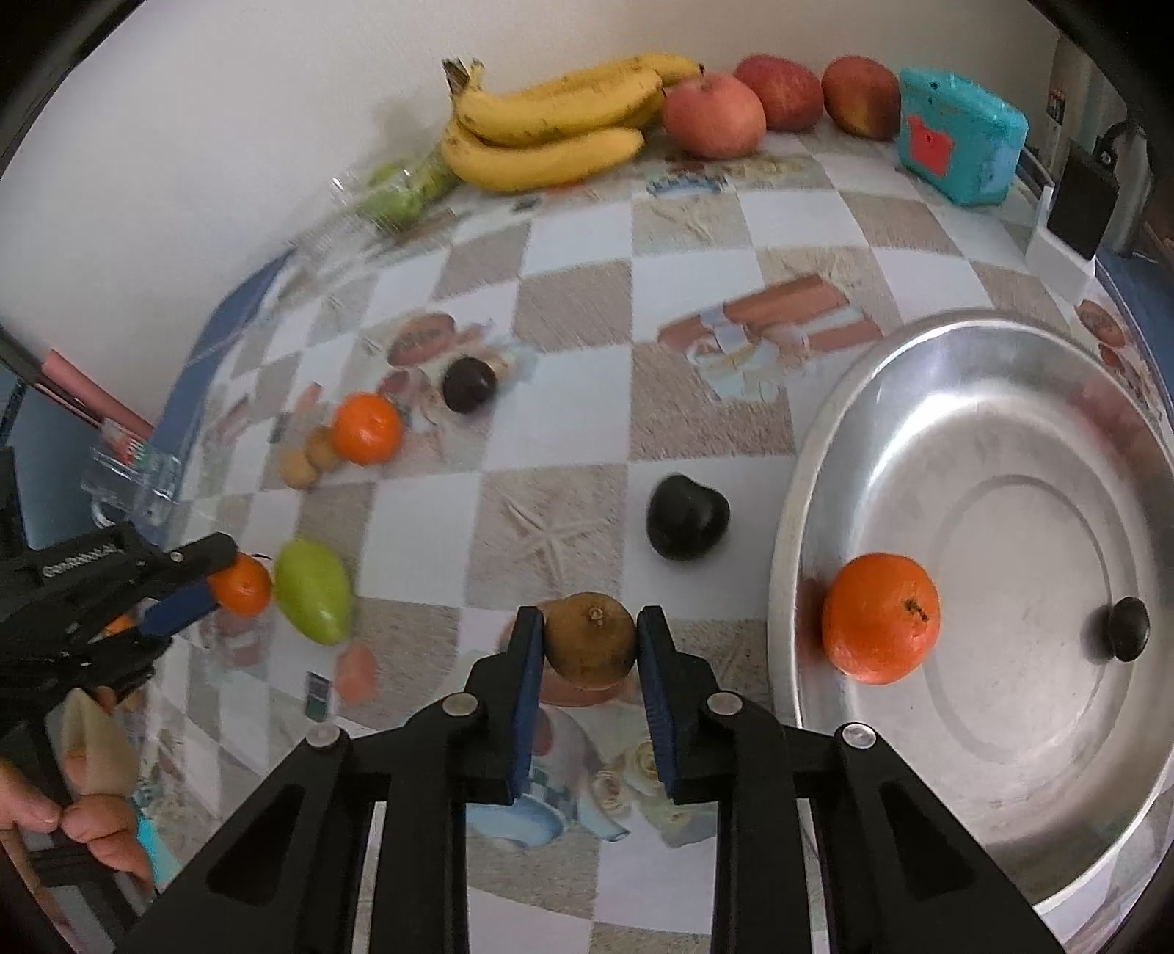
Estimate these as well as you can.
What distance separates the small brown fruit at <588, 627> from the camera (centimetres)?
11 cm

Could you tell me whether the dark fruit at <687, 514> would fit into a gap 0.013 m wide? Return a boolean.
False

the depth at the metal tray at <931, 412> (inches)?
5 in

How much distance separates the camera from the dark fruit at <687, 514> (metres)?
0.14 m

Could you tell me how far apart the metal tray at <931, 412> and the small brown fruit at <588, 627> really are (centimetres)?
16 cm

